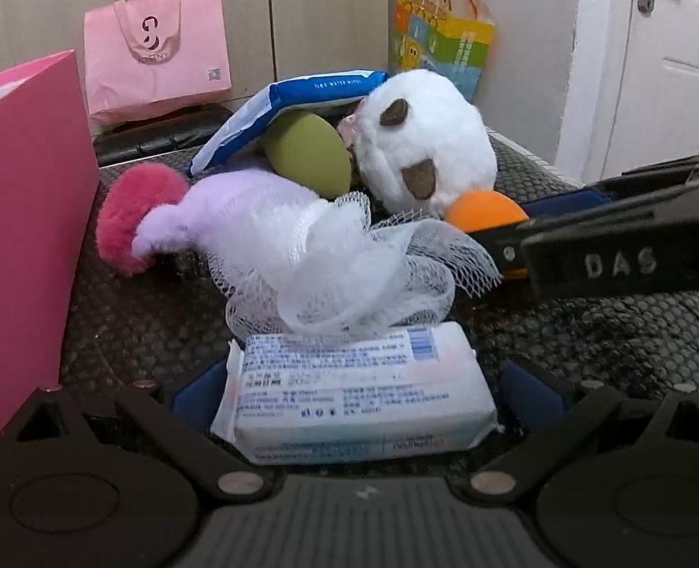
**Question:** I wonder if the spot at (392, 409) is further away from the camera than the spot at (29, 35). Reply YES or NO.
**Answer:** NO

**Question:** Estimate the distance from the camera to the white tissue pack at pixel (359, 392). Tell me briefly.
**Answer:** 5.2 inches, roughly.

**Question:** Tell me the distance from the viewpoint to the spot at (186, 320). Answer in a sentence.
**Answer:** It's about 7.4 inches away.

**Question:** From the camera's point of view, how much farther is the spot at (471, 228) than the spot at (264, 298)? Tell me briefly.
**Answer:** Roughly 1.9 inches.

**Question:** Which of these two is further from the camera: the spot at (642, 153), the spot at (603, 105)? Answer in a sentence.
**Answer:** My answer is the spot at (642, 153).

